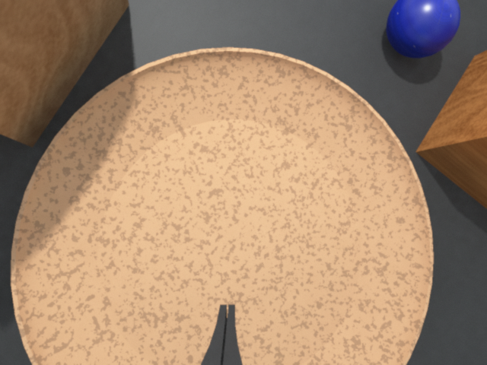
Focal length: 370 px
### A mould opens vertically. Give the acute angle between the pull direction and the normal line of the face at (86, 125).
42°

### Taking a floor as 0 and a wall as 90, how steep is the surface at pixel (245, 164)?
0°

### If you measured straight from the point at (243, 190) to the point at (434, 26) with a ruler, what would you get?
5.5 inches

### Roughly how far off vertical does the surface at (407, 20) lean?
28°

